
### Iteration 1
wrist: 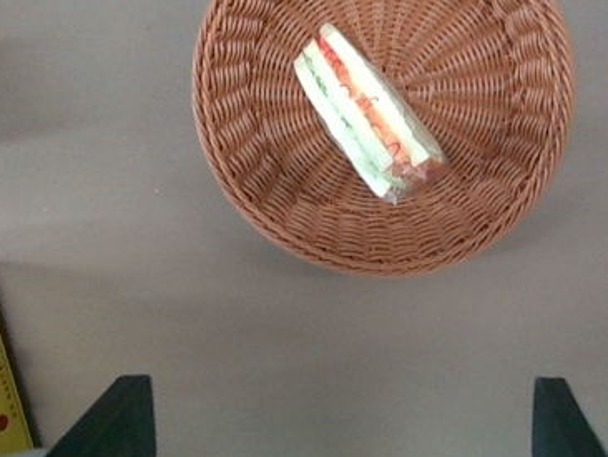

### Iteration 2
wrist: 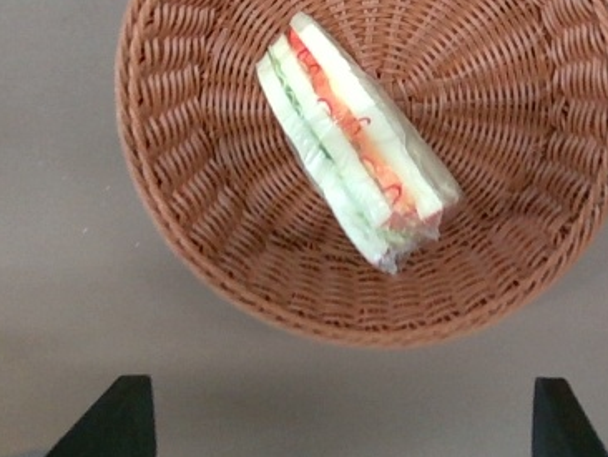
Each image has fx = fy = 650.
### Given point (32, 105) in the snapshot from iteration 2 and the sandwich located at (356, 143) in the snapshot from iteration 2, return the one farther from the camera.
Point (32, 105) in the snapshot from iteration 2 is farther.

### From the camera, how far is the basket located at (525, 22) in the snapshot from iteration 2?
Around 14.3 inches.


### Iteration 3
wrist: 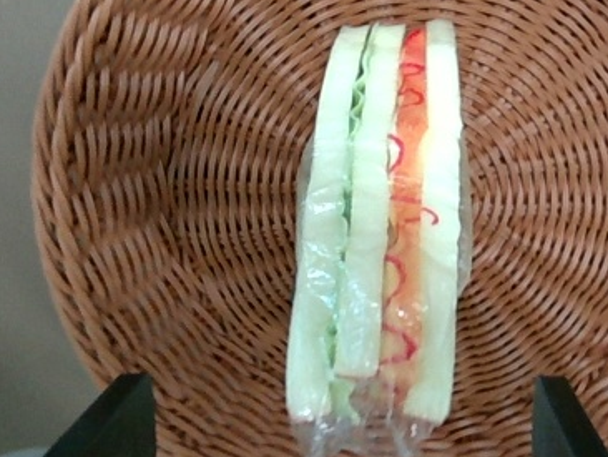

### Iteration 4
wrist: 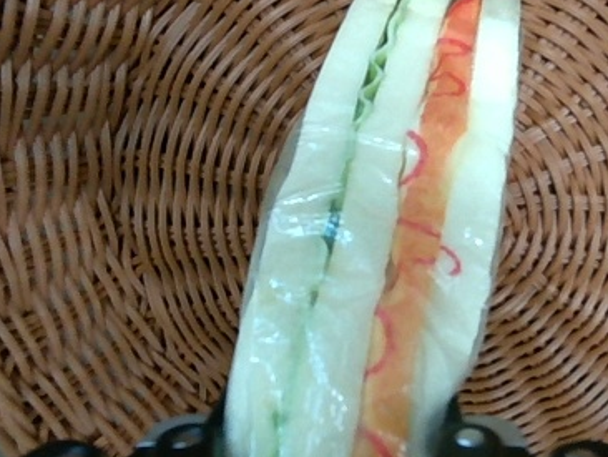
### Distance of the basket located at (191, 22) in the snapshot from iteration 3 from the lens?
The depth is 10.3 inches.

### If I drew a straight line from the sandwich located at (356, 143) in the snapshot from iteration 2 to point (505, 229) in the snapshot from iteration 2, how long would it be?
I'd say 5.4 inches.

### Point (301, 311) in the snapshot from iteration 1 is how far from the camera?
It's 24.2 inches away.

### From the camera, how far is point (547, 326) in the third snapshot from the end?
Roughly 17.6 inches from the viewpoint.

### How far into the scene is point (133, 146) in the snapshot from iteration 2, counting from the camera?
Roughly 15.0 inches.

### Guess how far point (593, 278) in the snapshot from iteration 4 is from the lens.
It's roughly 8.2 inches from the lens.

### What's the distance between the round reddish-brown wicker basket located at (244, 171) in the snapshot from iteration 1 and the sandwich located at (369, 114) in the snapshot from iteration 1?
Roughly 5.1 inches.

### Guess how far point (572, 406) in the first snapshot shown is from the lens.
Looks like 5.0 inches.

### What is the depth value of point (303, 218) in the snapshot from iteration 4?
5.9 inches from the camera.

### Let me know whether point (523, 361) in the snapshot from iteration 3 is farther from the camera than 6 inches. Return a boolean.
True

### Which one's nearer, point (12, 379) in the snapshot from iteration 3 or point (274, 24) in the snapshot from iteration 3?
That would be point (274, 24) in the snapshot from iteration 3.

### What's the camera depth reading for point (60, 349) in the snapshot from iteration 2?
The camera is 19.8 inches from point (60, 349) in the snapshot from iteration 2.

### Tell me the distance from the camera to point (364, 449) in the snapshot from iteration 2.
Looks like 19.8 inches.

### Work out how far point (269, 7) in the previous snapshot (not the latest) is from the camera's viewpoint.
The camera is 10.5 inches from point (269, 7) in the previous snapshot (not the latest).

